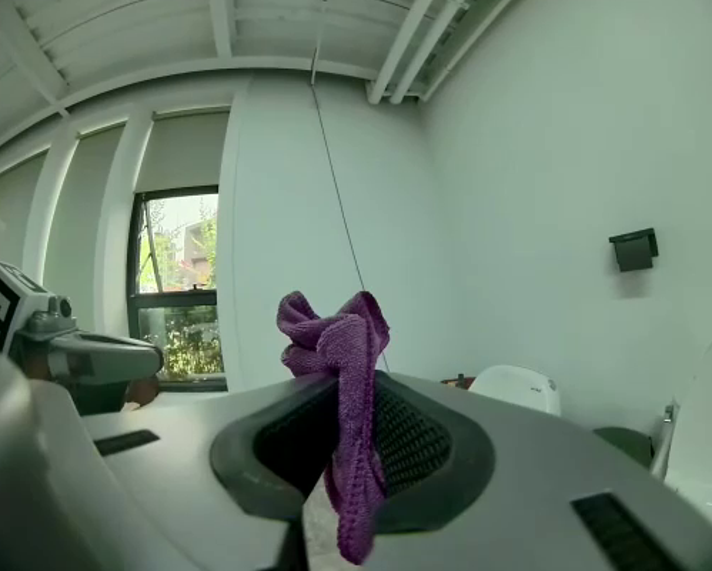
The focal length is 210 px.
Check if the surface at (x=287, y=274) is closer to camera than the purple cloth at (x=341, y=393). (Y/N)
Answer: N.
How much distance separates the camera from the surface at (x=270, y=167)? Spell it out.
Answer: One hundred fifteen centimetres.
Find out if the surface at (x=194, y=379) is farther than 98 centimetres from the camera
(Y/N)
Answer: Y.
